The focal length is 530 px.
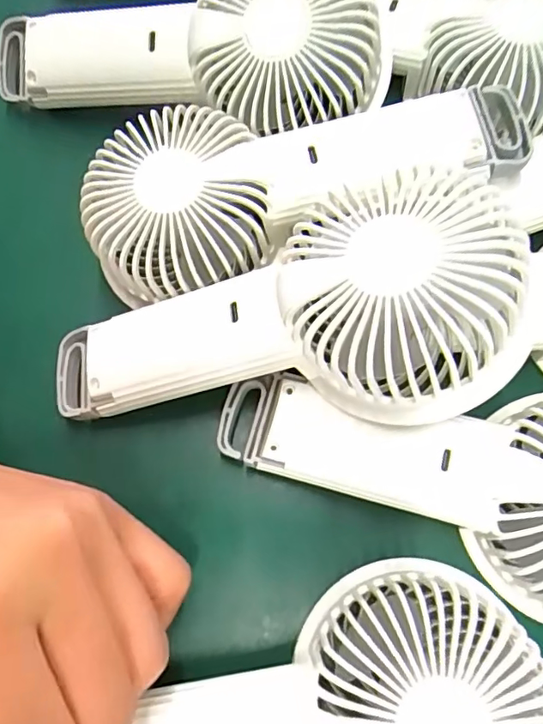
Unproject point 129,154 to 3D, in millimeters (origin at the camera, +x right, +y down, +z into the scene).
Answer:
(-57, -83, 214)

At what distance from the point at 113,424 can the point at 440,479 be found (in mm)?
137

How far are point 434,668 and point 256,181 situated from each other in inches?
7.14

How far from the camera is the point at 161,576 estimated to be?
0.179m

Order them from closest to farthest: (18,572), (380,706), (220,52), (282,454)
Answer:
1. (18,572)
2. (380,706)
3. (282,454)
4. (220,52)

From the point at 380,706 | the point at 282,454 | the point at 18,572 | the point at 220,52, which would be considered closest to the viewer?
the point at 18,572

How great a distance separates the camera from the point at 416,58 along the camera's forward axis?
24.9cm

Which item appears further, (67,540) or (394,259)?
(394,259)

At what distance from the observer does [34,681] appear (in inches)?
5.03

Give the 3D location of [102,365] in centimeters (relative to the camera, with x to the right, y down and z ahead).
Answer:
(-6.6, 0.1, 20.7)

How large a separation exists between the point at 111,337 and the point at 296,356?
7.9 cm

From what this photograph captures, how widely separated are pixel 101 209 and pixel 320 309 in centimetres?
10.1

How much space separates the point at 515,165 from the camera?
0.213 m

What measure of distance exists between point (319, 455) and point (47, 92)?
0.211 m

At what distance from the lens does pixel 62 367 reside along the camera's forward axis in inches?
8.80

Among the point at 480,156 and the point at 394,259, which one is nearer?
the point at 394,259

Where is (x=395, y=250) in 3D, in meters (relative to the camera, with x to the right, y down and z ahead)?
(0.039, -0.035, 0.166)

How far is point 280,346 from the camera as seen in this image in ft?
0.604

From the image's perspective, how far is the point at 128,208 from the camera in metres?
0.207

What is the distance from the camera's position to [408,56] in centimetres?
25.1

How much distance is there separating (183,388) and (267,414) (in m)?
0.035

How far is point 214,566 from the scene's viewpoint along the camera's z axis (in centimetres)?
21.7

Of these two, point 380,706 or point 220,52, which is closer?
point 380,706
